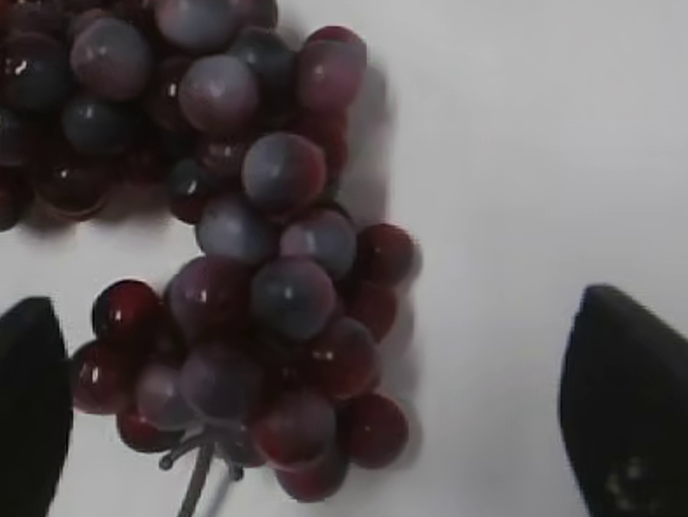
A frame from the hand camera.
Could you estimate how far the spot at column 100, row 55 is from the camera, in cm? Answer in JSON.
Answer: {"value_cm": 19.2}
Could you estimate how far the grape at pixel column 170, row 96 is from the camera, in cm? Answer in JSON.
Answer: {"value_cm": 20.2}
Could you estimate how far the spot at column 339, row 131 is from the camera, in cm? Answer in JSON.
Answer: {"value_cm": 22.8}
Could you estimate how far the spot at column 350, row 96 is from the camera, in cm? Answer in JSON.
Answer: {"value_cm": 21.6}
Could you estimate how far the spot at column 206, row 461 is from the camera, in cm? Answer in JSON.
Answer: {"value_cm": 23.4}
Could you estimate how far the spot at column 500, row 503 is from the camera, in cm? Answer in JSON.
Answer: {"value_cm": 23.7}
